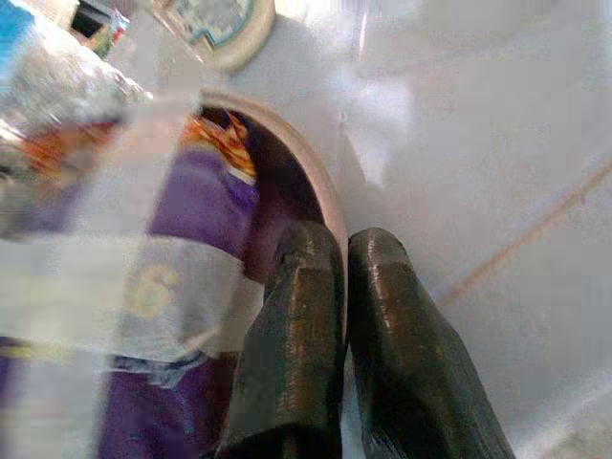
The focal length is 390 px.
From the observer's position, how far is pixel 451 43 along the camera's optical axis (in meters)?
0.124

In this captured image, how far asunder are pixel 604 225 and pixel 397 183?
52 millimetres

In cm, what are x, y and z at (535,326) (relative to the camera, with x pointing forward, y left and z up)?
(8.1, -4.8, -2.1)

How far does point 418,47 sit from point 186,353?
0.122 m

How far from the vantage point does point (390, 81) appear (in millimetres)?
136

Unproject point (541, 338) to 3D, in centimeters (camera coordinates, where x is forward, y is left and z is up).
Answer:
(8.0, -4.9, -2.3)

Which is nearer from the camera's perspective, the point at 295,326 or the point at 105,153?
the point at 295,326

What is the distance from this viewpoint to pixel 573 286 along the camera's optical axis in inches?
3.14

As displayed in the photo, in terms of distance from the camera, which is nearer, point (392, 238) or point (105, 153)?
point (392, 238)

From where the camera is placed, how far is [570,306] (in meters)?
0.079

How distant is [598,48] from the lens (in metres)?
0.094

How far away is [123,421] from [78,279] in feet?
0.131

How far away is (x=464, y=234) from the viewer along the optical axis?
9.8 cm

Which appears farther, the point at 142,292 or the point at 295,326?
the point at 142,292

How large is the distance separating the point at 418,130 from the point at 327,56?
0.230ft

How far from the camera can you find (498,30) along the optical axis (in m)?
0.114

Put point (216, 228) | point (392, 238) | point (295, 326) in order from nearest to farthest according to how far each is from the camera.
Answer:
point (295, 326) < point (392, 238) < point (216, 228)

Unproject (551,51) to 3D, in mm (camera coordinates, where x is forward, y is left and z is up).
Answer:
(101, -65, 46)

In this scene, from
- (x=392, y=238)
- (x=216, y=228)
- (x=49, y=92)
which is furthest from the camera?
(x=49, y=92)

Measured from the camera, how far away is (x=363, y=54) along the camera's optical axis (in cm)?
15.1

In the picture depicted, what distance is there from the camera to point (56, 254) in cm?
11.5

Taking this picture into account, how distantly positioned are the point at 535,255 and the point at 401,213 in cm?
3.6

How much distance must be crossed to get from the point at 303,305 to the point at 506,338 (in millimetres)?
49
